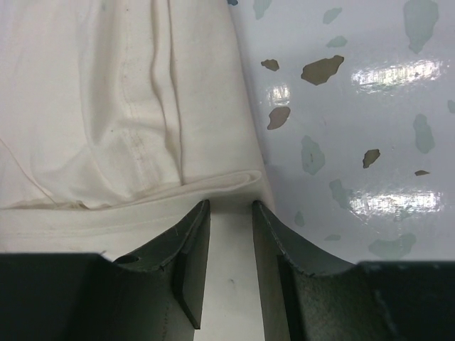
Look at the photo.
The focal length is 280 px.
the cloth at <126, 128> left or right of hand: left
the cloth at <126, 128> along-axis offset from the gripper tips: 3 cm
